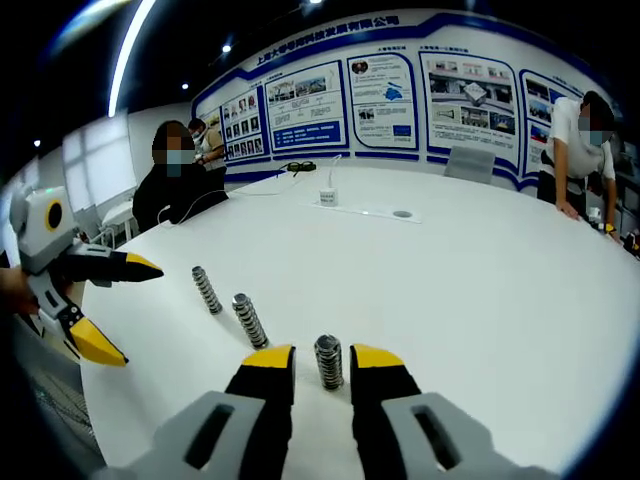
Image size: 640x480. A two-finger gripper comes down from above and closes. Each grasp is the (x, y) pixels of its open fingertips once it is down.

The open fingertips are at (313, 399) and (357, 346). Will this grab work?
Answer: Yes

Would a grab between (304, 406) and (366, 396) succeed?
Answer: No

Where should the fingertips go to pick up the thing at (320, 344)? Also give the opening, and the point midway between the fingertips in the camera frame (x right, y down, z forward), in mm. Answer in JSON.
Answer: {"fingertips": [[302, 371], [358, 364]], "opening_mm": 37, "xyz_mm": [5, 79, 121]}

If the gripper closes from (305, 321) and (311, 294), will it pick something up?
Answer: No

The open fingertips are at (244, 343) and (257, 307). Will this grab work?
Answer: Yes

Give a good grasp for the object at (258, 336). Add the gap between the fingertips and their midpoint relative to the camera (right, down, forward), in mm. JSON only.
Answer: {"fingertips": [[245, 339], [257, 310]], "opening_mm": 33, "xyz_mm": [-60, 64, 159]}

